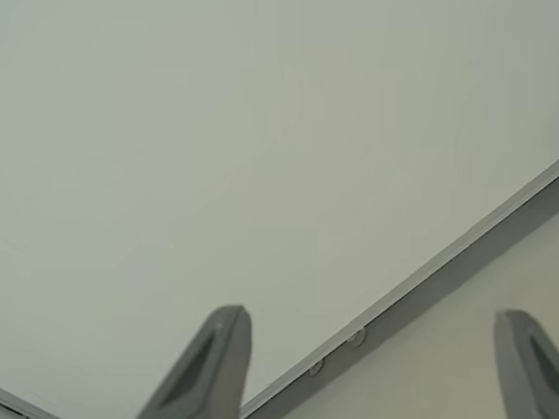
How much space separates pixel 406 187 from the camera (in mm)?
785

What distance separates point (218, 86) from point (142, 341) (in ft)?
1.32

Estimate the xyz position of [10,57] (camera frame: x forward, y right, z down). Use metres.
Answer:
(0.726, -0.286, -0.159)

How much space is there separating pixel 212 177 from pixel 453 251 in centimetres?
33.8

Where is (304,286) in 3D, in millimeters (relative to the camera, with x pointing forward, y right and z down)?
(864, 36, 109)

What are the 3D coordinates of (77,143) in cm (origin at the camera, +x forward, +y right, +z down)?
(77.3, -23.4, -7.4)

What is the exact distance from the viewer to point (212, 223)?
0.82 metres

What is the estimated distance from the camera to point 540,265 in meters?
0.79

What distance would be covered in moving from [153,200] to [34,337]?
0.996ft

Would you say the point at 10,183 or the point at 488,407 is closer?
the point at 488,407

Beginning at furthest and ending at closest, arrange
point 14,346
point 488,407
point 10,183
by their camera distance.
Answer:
point 14,346, point 10,183, point 488,407

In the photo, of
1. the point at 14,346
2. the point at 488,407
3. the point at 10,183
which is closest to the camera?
the point at 488,407

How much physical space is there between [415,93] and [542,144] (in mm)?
178

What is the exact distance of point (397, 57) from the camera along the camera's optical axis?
71.4 centimetres

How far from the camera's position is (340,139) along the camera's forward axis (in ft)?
2.50

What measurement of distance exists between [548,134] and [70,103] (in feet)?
1.86

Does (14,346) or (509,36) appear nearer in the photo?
(509,36)

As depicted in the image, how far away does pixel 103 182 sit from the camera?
79.6 cm

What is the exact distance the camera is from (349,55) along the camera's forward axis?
2.346 feet

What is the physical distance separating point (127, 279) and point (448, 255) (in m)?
0.45

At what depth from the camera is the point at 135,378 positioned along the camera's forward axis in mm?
952

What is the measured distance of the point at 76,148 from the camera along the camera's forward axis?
777mm
